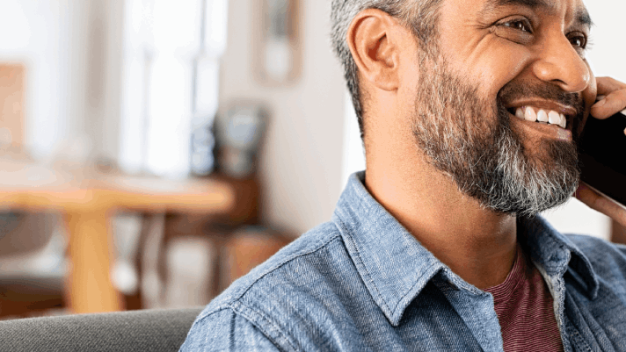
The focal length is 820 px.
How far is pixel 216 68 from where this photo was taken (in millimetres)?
6331

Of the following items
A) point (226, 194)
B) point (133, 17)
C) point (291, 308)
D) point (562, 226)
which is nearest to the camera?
point (291, 308)

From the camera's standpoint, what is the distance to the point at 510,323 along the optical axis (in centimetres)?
102

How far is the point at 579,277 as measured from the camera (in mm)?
1124

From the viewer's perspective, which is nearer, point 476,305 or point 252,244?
point 476,305

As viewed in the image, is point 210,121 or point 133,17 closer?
point 210,121

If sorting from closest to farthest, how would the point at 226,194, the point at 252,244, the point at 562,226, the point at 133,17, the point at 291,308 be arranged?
the point at 291,308, the point at 226,194, the point at 562,226, the point at 252,244, the point at 133,17

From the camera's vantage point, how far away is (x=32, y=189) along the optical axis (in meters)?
2.47

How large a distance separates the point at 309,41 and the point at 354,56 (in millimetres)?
4208

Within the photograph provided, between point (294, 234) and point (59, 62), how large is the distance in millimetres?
3468

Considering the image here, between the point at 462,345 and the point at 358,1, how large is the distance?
18.7 inches

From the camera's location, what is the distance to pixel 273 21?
5.57 m

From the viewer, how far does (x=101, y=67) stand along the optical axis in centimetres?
769

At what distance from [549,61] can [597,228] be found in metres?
2.96

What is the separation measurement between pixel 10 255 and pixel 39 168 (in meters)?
0.35

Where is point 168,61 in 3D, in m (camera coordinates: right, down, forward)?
(-1.21, -0.96, 6.87)

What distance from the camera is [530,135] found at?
39.3 inches

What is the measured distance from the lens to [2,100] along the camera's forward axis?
289 inches

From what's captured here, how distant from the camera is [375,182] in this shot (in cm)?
109

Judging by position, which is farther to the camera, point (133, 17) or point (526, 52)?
point (133, 17)

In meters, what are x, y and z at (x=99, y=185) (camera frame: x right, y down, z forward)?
(-0.69, 0.03, 2.70)

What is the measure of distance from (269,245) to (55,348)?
4036 mm

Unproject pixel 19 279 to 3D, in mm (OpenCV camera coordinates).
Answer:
(-960, 338, 2765)
